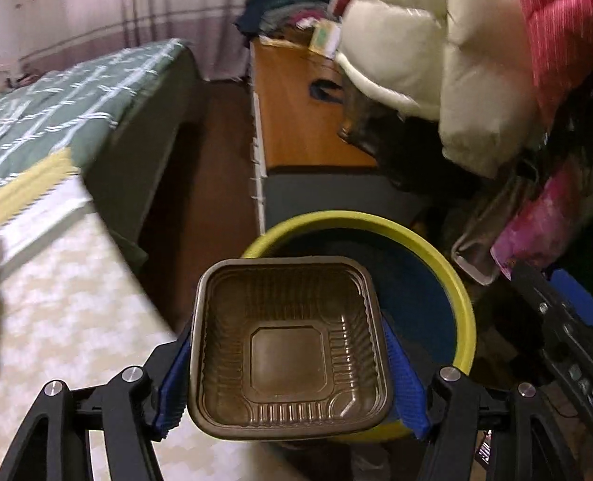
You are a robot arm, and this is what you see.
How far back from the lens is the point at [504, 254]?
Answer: About 270 millimeters.
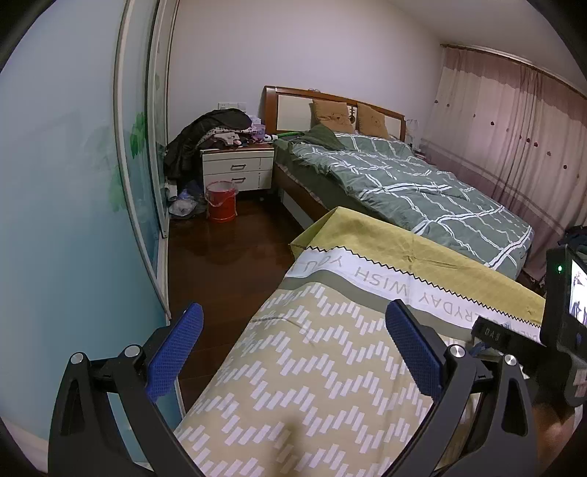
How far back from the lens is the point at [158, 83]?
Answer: About 1049 millimeters.
